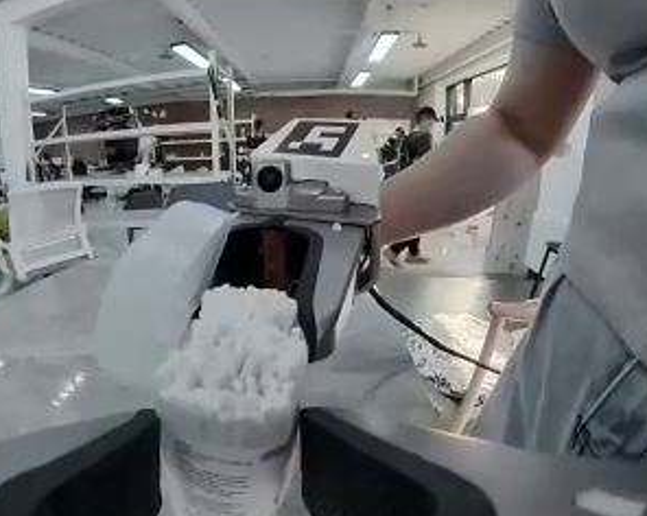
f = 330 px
Prompt: Checking: how far is the container from my camera right now? I need it in m. Format: JSON
Response: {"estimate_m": 0.087}

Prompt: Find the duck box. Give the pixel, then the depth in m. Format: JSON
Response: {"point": null, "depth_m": null}

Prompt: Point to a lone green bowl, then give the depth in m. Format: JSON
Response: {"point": null, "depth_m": null}

